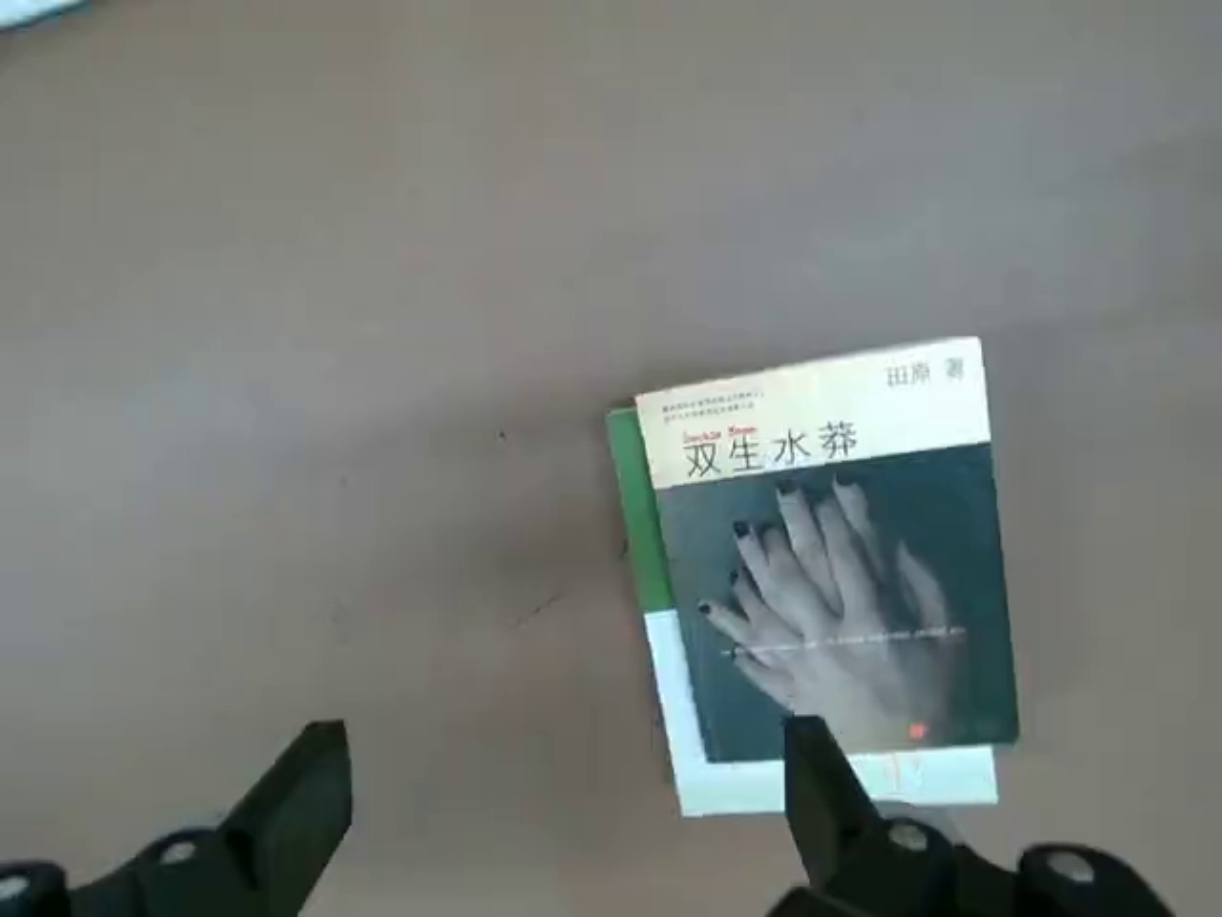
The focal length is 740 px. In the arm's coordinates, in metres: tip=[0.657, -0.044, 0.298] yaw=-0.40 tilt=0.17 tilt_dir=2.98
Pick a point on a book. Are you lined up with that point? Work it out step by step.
Book: at (867, 440)
Spot straight below the gripper: (672, 496)
Error right in the picture: about 0.095 m
Error up in the picture: about 0.032 m
Picture right, in the arm's axes = (cos(yaw), sin(yaw)) = (cos(-0.40), sin(-0.40)) = (0.921, -0.389)
Picture up, in the arm's axes = (-sin(yaw), cos(yaw)) = (0.389, 0.921)
Move = error right * picture right + error up * picture up = 0.095 * (0.921, -0.389) + 0.032 * (0.389, 0.921) = (0.100, -0.007) m
Target = tip + move = (0.657, -0.044) + (0.100, -0.007) = (0.757, -0.051) m
Length of the move = sqrt(0.100^2 + (-0.007)^2) = 0.100 m
Lined up (within 0.02 m)? 0.100 >= 0.02, so no
